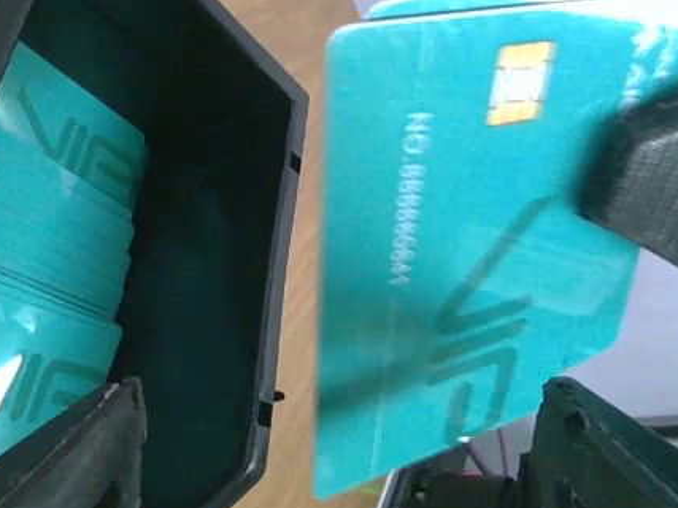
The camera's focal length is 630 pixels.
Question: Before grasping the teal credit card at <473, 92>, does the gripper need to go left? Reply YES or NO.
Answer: NO

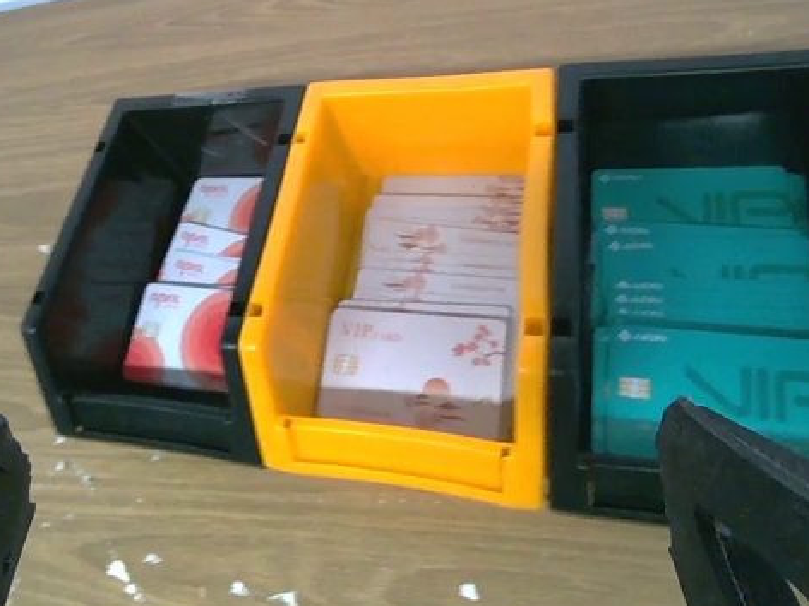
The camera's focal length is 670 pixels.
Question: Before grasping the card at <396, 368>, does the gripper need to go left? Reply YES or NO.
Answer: NO

